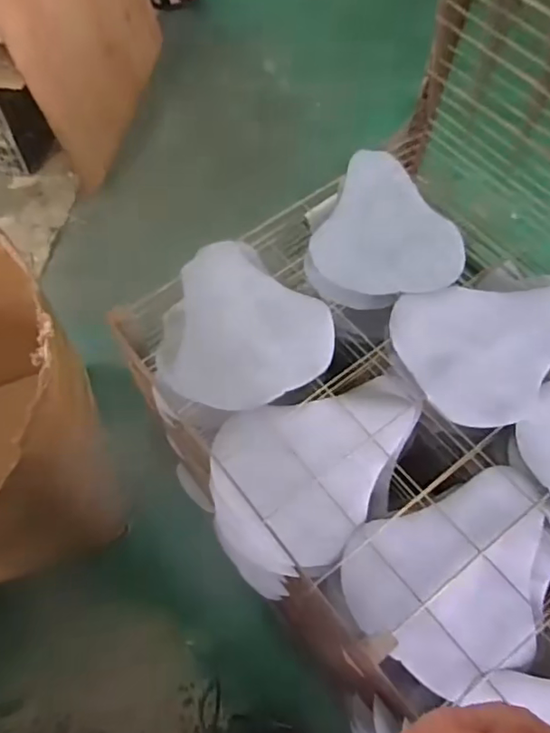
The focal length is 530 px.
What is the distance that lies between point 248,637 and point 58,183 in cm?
190.4

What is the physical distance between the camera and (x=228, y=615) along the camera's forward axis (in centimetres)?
146.1

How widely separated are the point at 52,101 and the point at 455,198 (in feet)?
5.729

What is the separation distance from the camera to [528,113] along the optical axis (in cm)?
88.0

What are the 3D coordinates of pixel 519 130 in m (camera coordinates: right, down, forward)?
(0.381, -0.365, 0.907)

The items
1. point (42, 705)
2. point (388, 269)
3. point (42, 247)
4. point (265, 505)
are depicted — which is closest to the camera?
point (265, 505)

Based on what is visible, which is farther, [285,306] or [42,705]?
[42,705]

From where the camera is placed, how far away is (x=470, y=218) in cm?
108.6

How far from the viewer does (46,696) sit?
1.307 meters

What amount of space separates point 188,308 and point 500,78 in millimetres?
602

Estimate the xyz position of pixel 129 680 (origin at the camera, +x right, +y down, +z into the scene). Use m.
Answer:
(-0.400, 0.870, 1.366)

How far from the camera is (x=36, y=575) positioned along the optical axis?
141.4 cm

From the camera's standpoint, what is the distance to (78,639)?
139.4cm

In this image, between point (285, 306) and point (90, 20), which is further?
point (90, 20)

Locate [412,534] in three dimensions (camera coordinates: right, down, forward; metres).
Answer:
(0.178, 0.223, 0.696)

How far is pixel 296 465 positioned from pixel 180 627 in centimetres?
98.9

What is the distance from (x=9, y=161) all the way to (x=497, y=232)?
2130 mm

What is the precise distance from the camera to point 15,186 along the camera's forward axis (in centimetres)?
218.5

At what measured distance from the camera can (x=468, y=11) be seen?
881 mm

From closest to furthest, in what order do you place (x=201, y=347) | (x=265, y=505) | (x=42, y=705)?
(x=265, y=505) < (x=201, y=347) < (x=42, y=705)

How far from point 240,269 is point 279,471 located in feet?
1.029

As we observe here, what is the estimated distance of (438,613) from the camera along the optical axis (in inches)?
25.48

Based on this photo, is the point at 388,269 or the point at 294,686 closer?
the point at 388,269
